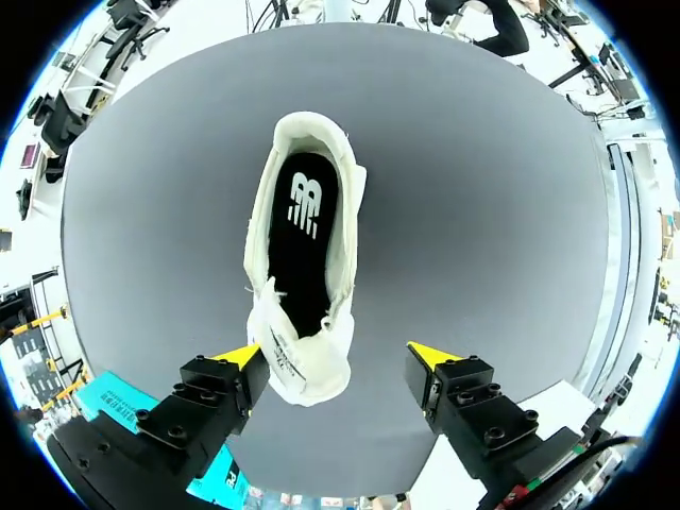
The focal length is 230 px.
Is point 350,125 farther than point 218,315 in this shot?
No

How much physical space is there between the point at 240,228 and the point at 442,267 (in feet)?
0.793

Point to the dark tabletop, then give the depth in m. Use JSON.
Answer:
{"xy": [489, 213], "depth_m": 0.236}

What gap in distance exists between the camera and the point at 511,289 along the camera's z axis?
9.70 inches

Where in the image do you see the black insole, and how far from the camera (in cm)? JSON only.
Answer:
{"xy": [305, 202], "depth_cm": 20.0}

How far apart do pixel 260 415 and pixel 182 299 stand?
21.7 centimetres

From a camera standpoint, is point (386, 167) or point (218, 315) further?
point (218, 315)

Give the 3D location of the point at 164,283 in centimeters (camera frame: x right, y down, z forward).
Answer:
(-25.6, 3.3, 25.7)

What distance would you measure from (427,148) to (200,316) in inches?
14.35

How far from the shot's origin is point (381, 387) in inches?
10.47

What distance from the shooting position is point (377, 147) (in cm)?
23.1

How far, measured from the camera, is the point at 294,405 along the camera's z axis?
0.895 ft

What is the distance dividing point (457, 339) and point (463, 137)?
0.266 metres

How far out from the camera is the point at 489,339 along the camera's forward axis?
0.838 feet

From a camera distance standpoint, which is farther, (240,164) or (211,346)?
(211,346)

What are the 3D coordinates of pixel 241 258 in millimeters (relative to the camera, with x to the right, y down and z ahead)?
(-114, -2, 249)

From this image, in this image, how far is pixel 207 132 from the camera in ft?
0.755

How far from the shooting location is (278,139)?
13.5cm

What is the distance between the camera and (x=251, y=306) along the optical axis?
25.6 centimetres
